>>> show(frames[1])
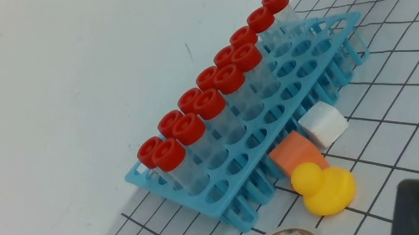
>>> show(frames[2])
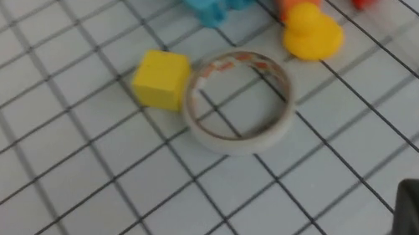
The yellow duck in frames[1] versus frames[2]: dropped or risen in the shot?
dropped
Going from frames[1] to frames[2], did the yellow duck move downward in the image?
no
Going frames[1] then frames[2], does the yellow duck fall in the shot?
no
